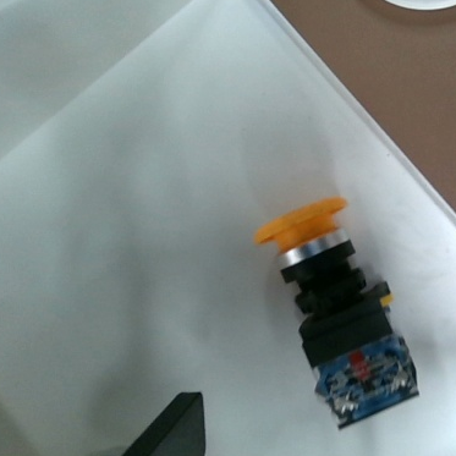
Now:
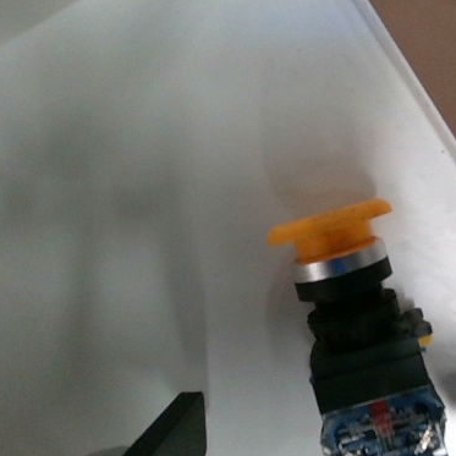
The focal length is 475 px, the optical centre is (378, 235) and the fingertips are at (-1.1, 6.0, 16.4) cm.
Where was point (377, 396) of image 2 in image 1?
[354, 347]
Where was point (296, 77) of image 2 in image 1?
[264, 115]
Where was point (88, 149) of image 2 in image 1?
[109, 202]
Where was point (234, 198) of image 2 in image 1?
[229, 216]
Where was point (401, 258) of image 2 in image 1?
[366, 243]
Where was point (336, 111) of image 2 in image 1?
[300, 136]
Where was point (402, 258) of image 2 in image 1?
[368, 243]
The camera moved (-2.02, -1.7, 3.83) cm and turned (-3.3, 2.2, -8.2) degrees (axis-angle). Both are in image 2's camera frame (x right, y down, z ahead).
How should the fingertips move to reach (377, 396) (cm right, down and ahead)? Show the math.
In image 1: (354, 347)
Lens distortion: small
Corrected for the turn = (354, 347) rotated by (3.3, -2.2, 8.2) degrees = (322, 313)
Shift in y = 313 - 396 = -83 px
Pixels from centre = 313 - 235 = 78 px
Depth = (focal length · move down - pixels from centre · move ahead) / shift = (475 · (-1.7) - 78 · 3.83) / (-83) = (-807.5 - 298.74) / (-83) = -1106.24 / (-83) = 13.3 cm
Right of the camera = (x - centre x) · depth / focal length = (377 - 378) · 13.3 / 475 = 0.0 cm
Down from the camera = (y - centre y) · depth / focal length = (396 - 235) · 13.3 / 475 = 4.5 cm
Offset = (right, down, depth) - fingertips = (0.0, 4.5, 13.3) - (-1.1, 6.0, 16.4) = (1.1, -1.5, -3.1) cm
Between the fingers? maybe
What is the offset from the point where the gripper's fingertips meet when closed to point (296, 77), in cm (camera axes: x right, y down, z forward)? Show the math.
In image 1: (264, 115)
Lens distortion: small
Corrected for the turn = (264, 115) rotated by (3.3, -2.2, 8.2) degrees = (263, 67)
Shift in x = 263 - 296 = -33 px
Pixels from centre = 263 - 378 = -115 px
Depth = (focal length · move right - pixels from centre · move ahead) / shift = (475 · (-2.02) - (-115) · 3.83) / (-33) = (-959.5 - (-440.45)) / (-33) = -519.05 / (-33) = 15.7 cm
Right of the camera = (x - centre x) · depth / focal length = (296 - 378) · 15.7 / 475 = -2.7 cm
Down from the camera = (y - centre y) · depth / focal length = (77 - 235) · 15.7 / 475 = -5.2 cm
Offset = (right, down, depth) - fingertips = (-2.7, -5.2, 15.7) - (-1.1, 6.0, 16.4) = (-1.6, -11.2, -0.7) cm
Between the fingers? no
